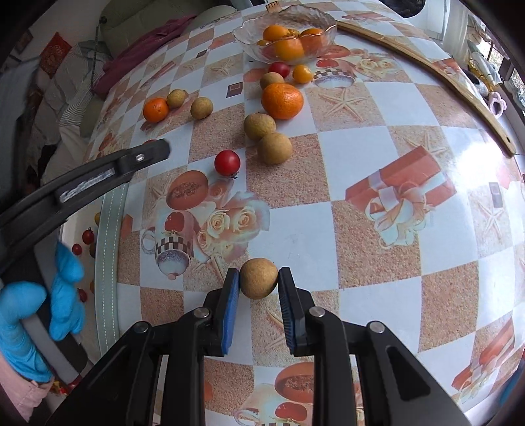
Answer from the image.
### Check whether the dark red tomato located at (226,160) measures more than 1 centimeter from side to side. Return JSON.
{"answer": true}

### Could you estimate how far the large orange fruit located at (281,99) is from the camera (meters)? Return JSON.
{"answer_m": 0.144}

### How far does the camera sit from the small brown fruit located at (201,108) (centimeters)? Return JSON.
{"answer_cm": 18.4}

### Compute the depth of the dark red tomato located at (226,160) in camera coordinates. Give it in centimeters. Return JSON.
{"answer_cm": 15.7}

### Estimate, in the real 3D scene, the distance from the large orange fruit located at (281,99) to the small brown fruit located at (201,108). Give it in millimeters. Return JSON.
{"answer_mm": 92}

